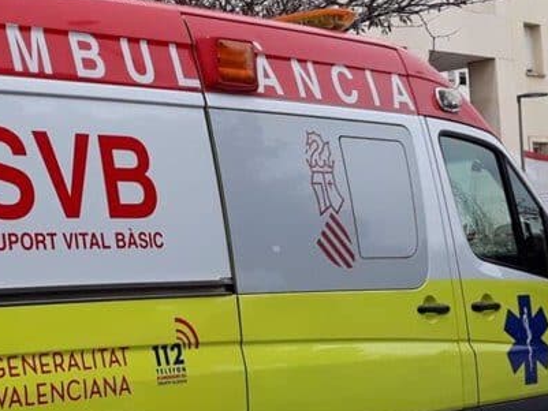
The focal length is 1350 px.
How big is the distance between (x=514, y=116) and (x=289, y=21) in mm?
24693

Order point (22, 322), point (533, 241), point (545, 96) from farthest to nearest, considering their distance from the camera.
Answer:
1. point (545, 96)
2. point (533, 241)
3. point (22, 322)

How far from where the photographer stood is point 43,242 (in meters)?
4.88

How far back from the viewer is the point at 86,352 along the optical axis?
4927 millimetres

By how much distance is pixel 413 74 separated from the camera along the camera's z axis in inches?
279

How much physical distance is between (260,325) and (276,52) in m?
1.29

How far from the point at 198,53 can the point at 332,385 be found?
5.10 ft

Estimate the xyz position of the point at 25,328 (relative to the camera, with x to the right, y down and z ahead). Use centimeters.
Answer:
(-88, 44, 474)

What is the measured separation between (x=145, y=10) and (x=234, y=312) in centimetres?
129

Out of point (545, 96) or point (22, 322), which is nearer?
point (22, 322)

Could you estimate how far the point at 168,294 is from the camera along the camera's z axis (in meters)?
5.30

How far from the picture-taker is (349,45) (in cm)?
670

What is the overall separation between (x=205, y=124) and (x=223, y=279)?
65 centimetres

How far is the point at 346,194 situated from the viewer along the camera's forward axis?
20.8 feet

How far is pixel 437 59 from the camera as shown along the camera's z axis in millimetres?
28890

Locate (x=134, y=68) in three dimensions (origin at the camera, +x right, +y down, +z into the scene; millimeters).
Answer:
(-553, -546, 5390)

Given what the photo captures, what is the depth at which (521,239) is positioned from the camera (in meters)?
7.50

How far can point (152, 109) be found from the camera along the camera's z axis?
17.8 ft

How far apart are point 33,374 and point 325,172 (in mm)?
1996

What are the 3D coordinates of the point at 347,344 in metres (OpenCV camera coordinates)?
(0.32, 0.62, 6.13)

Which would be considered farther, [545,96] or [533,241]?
[545,96]

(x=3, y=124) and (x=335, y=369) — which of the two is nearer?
(x=3, y=124)

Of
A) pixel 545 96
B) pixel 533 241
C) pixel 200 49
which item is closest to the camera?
pixel 200 49
